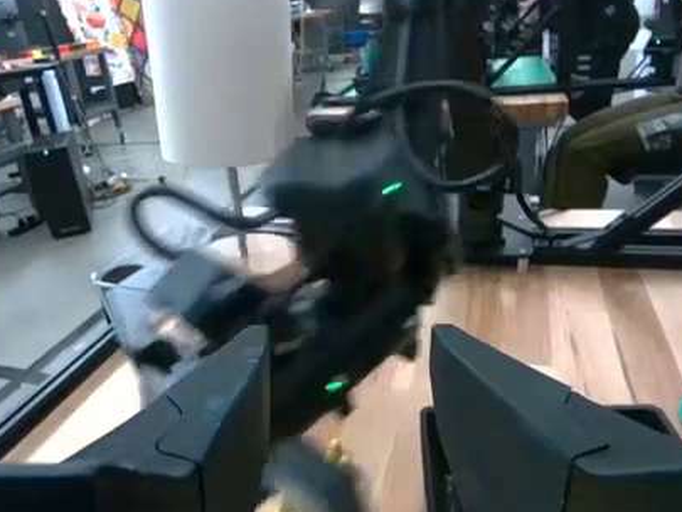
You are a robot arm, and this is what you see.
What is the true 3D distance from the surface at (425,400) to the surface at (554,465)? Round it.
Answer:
43 centimeters
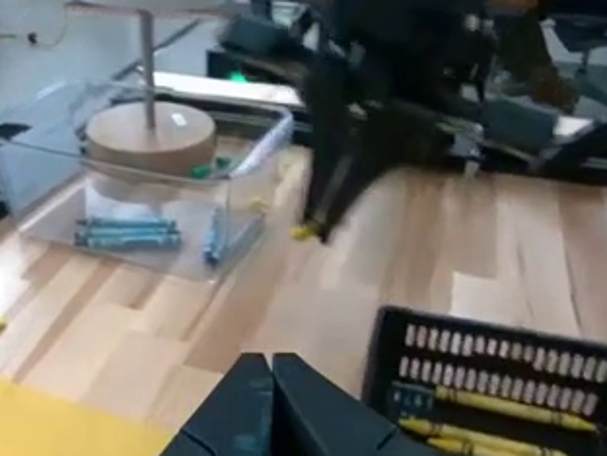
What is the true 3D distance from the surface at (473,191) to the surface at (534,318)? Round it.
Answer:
21 centimeters
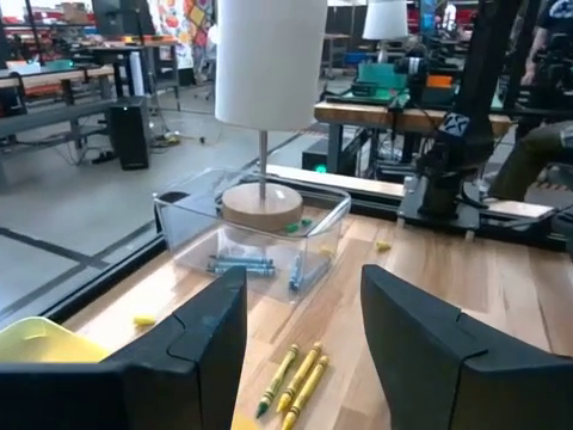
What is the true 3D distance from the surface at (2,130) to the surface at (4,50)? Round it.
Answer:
80 centimeters
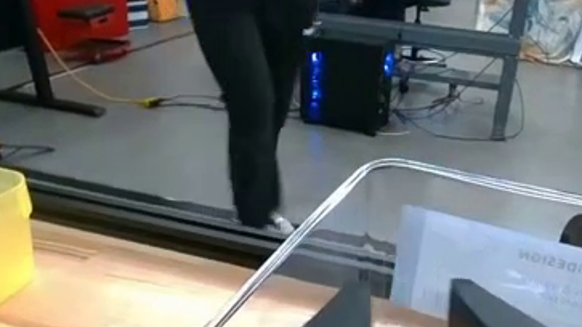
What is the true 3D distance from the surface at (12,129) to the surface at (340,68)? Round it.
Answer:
171 centimeters
